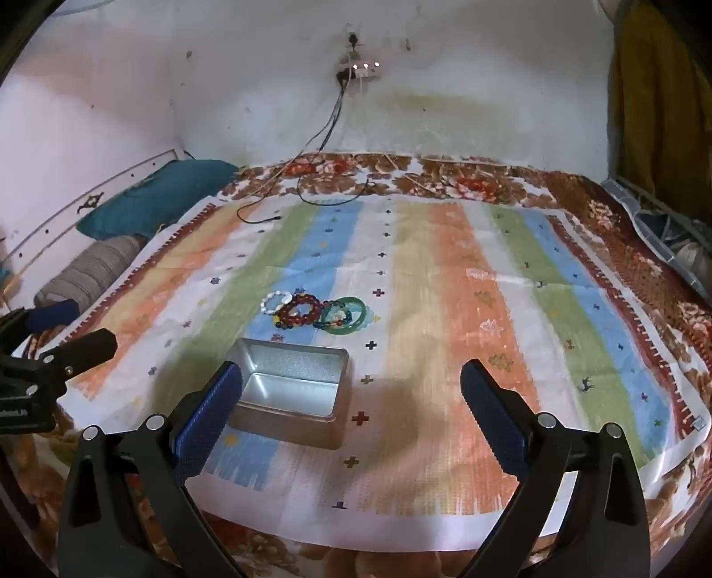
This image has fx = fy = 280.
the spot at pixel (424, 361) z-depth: 35.3 cm.
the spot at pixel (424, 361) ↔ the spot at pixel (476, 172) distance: 84.3 cm.
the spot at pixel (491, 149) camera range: 91.6 cm.
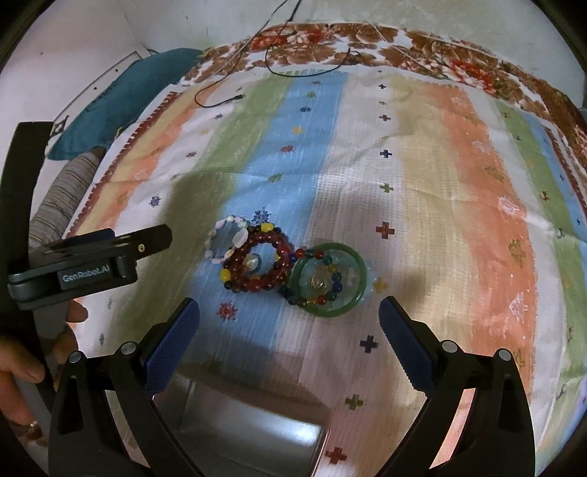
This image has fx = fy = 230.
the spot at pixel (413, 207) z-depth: 22.9 cm.
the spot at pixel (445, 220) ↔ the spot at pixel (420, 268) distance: 6.9 cm.
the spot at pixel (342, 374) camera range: 17.0 cm.
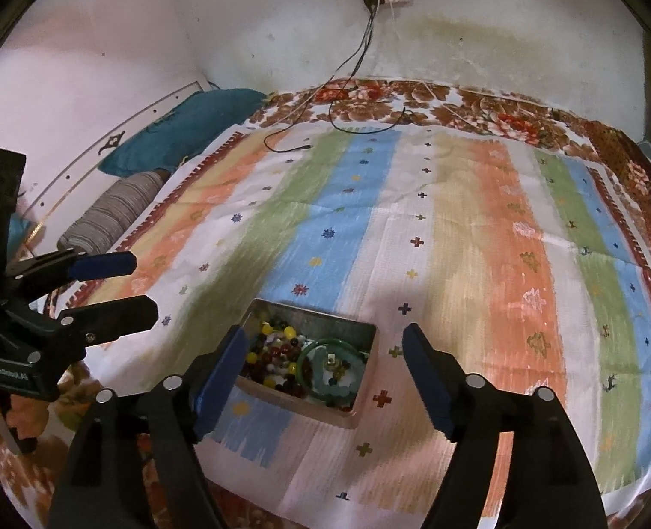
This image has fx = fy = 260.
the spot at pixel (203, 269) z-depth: 41.4 cm.
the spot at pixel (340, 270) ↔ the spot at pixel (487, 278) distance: 21.0 cm.
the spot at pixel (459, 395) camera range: 6.8 cm.
